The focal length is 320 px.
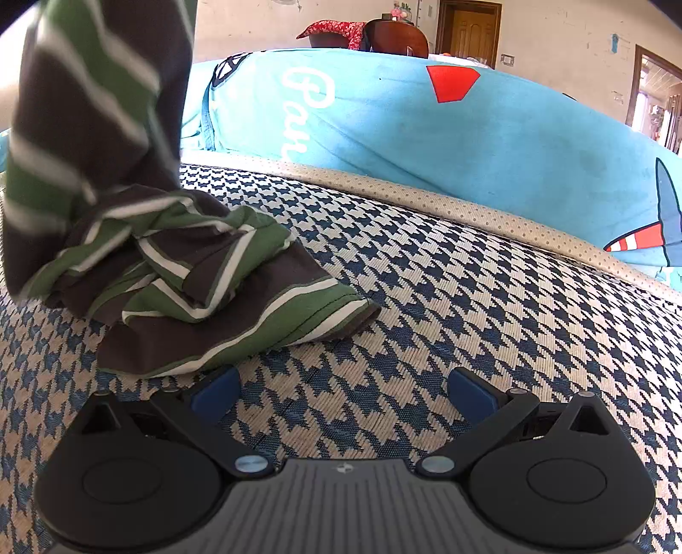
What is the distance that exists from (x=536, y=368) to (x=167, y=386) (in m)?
0.191

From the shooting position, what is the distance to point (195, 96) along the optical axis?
392 millimetres

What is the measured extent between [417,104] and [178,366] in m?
0.329

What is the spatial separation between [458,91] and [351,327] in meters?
0.283

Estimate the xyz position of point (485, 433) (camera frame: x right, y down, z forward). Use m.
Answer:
(0.034, 0.033, 0.065)

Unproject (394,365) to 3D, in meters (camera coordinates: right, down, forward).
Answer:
(0.026, 0.035, 0.156)

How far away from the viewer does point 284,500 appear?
0.047 m

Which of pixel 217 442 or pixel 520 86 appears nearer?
pixel 217 442

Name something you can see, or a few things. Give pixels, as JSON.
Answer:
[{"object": "striped garment", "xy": [192, 277]}, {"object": "wooden door", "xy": [471, 31]}]

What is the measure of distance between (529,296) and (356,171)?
23.3cm

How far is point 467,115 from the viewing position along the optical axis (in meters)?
0.276

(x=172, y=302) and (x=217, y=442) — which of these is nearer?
(x=217, y=442)

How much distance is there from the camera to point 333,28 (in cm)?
111.8

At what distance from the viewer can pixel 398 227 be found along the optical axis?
0.864ft

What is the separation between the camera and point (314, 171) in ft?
1.117

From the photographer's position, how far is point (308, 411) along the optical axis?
0.134 meters

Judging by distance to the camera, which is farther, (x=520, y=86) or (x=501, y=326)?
(x=520, y=86)

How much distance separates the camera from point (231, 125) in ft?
1.254
